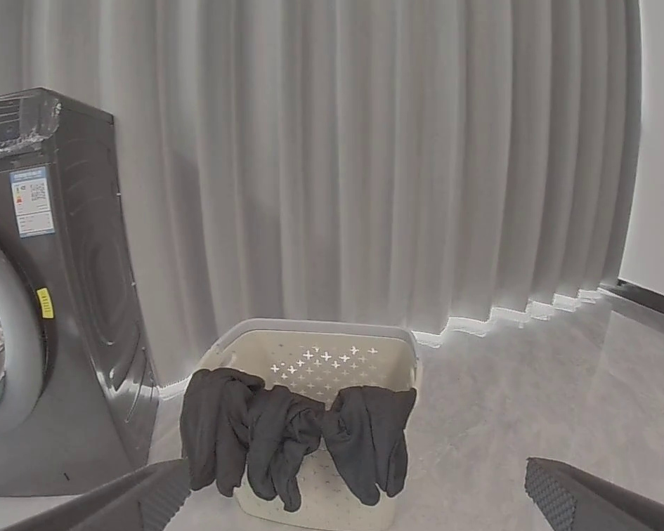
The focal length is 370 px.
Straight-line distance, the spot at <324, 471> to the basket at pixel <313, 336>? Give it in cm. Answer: 28.5 centimeters
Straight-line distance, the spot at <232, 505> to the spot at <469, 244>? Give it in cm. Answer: 117.8 centimeters
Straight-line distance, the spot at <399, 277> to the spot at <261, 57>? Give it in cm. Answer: 82.6 centimeters
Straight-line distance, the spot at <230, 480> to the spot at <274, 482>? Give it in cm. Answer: 7.3 centimeters
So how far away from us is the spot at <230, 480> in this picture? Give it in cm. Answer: 50.5 centimeters
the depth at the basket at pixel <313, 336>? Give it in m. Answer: 0.769 meters
